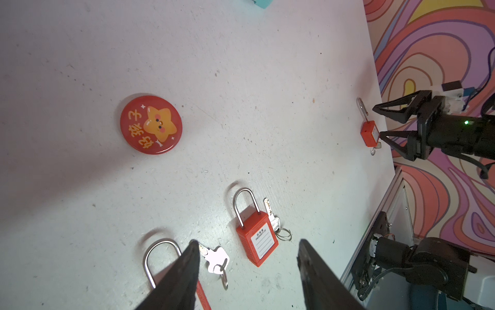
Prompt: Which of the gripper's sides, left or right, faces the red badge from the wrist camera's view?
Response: left

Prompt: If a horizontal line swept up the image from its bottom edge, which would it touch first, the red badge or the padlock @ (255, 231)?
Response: the padlock

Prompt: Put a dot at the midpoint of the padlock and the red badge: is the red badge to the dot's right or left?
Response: left

